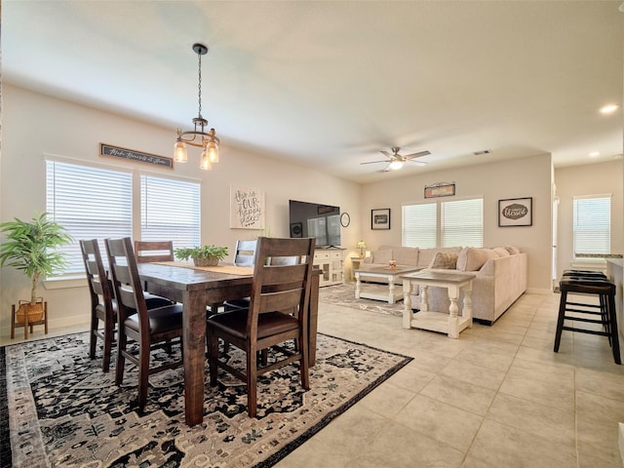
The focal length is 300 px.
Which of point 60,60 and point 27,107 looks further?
point 27,107

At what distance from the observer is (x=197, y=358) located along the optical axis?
1.67 m

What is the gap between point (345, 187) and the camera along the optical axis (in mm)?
7742

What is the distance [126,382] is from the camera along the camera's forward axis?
7.00 feet

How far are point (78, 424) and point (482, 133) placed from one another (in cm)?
538

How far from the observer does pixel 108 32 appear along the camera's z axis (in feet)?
7.67

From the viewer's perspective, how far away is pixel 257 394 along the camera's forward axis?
1972 mm

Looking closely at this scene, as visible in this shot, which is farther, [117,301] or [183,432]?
[117,301]

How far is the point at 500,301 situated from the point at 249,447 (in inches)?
138

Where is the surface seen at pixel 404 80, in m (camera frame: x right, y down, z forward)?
(0.93, -1.54, 3.03)

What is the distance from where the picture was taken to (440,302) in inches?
148

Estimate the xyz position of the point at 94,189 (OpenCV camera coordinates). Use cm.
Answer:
(-267, -54, 370)

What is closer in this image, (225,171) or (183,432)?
(183,432)

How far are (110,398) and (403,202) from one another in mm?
6845

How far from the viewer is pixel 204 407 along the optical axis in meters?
1.83

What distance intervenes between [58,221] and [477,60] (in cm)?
466

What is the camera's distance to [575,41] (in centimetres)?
244

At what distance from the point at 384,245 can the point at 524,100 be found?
4.68 meters

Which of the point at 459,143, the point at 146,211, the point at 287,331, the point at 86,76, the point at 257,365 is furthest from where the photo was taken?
the point at 459,143

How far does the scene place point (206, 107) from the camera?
3.61 metres

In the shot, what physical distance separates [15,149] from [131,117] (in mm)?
1237

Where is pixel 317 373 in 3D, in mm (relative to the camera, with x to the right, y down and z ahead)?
(40, 1050, 2268)

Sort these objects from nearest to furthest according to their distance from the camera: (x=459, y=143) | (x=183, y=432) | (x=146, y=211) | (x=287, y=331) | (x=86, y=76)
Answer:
(x=183, y=432) → (x=287, y=331) → (x=86, y=76) → (x=146, y=211) → (x=459, y=143)
